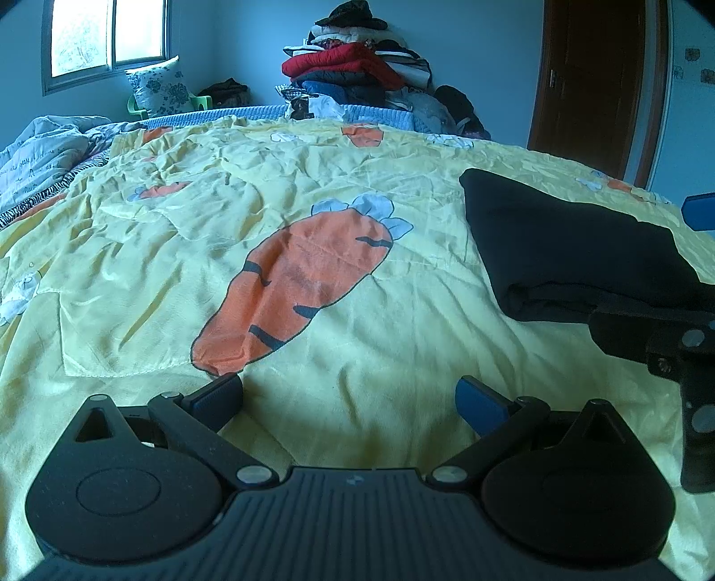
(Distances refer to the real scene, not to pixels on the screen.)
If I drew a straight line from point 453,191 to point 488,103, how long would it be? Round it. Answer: That's roughly 2.23 metres.
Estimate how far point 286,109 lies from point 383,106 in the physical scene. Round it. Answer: 1.06 metres or so.
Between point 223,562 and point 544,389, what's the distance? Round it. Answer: Estimated: 0.16 metres.
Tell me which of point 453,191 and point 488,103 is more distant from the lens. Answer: Point 488,103 lies farther out.
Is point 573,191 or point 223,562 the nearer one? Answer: That would be point 223,562.
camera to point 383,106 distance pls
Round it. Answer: Maybe 1.68 metres.
